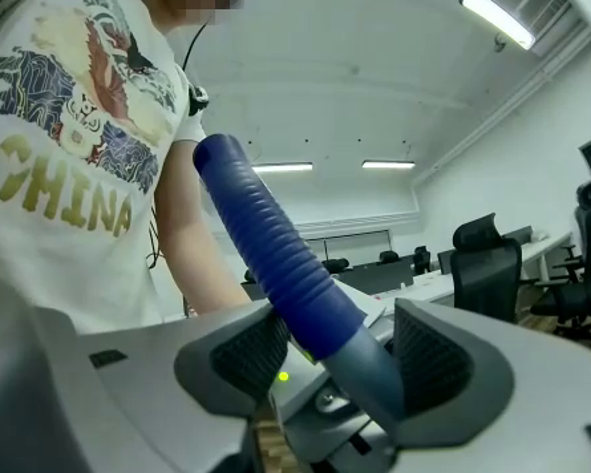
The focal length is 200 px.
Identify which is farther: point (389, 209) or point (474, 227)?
point (389, 209)

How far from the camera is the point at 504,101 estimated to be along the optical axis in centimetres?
173.0

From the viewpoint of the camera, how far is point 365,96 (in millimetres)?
2725

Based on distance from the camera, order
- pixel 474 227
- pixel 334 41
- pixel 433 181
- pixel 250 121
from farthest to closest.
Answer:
pixel 433 181 → pixel 250 121 → pixel 334 41 → pixel 474 227

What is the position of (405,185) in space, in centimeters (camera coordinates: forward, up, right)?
(511.0, 144.6, 320.1)

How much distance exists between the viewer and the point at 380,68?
2157mm

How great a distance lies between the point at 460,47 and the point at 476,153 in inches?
87.79

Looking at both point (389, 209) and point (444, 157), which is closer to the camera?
point (444, 157)

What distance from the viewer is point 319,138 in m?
3.879

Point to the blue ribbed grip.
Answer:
(275, 247)

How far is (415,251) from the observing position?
4.355 m

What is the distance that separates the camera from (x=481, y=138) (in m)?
2.589

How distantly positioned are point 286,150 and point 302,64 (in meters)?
2.125

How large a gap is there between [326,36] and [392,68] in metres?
1.165

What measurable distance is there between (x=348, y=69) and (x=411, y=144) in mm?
2651

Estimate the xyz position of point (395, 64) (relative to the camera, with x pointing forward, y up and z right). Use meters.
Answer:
(2.050, 2.555, 1.390)

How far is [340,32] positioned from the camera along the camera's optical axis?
5.592ft

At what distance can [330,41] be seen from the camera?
6.066ft
